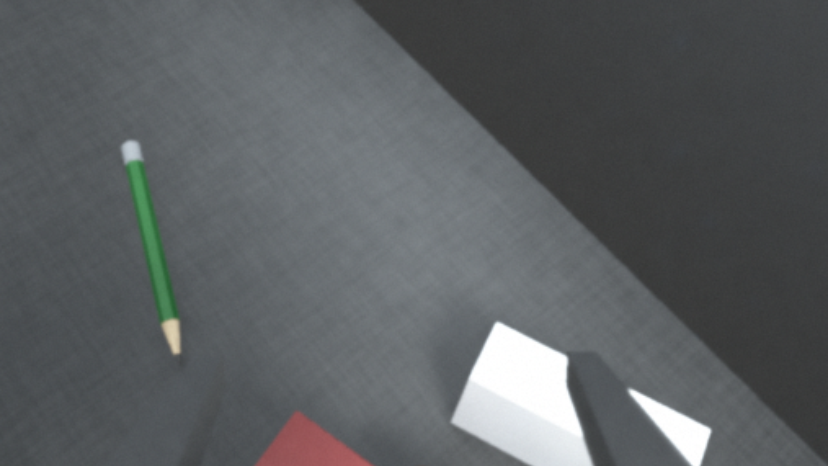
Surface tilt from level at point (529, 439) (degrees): 90
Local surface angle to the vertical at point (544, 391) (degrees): 90
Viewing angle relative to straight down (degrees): 27
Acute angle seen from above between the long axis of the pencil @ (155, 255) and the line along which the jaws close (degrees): 71
